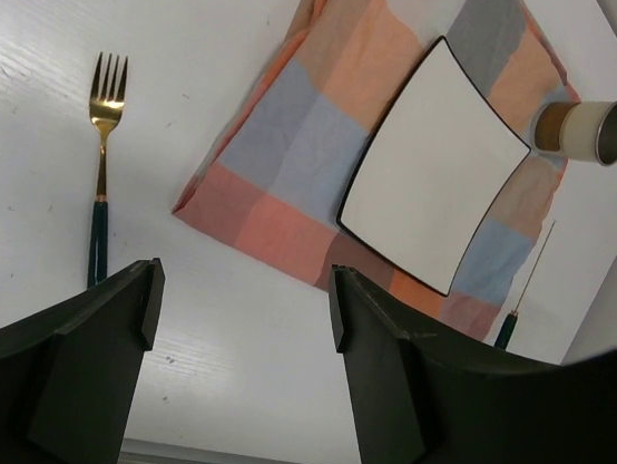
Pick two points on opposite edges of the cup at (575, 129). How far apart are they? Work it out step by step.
True size ≈ 6.7 cm
Edges: (575, 103), (575, 158)
Size in pixels = 158 - 103 = 55 px
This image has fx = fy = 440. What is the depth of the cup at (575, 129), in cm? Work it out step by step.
Depth = focal length · true size / size in pixels = 440 · 6.7 / 55 = 53.6 cm
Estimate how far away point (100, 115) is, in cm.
32.3
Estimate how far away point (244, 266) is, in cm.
41.5
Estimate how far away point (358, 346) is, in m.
0.117
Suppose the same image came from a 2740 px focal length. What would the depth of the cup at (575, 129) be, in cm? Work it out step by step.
Depth = focal length · true size / size in pixels = 2740 · 6.7 / 55 = 333.8 cm
